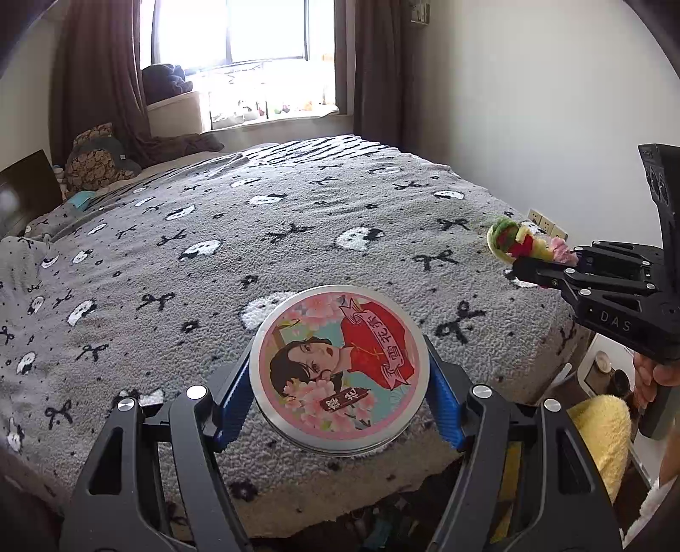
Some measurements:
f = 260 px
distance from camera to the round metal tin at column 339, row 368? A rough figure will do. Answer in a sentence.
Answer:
The round metal tin at column 339, row 368 sits about 8 cm away.
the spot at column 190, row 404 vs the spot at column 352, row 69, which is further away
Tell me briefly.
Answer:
Looks like the spot at column 352, row 69.
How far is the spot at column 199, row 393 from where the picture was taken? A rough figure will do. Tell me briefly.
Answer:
Approximately 7 cm.
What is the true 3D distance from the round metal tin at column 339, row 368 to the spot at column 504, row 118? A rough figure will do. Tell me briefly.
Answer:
Best guess: 160 cm.
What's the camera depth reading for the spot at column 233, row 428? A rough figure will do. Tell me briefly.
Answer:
Looks like 7 cm.
